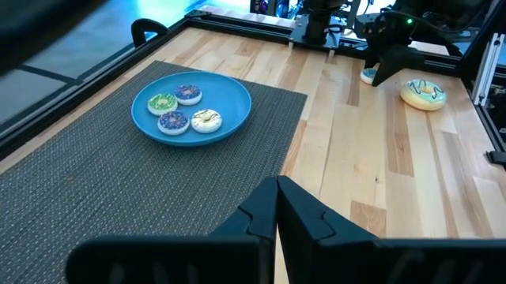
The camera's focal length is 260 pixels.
distance between the donut at pixel (x=172, y=121) and the blue plate at pixel (x=225, y=95) = 0.121 metres.
the donut at pixel (x=172, y=121) camera distance = 0.408 metres.
the donut at pixel (x=172, y=121) width estimate = 0.046 metres.
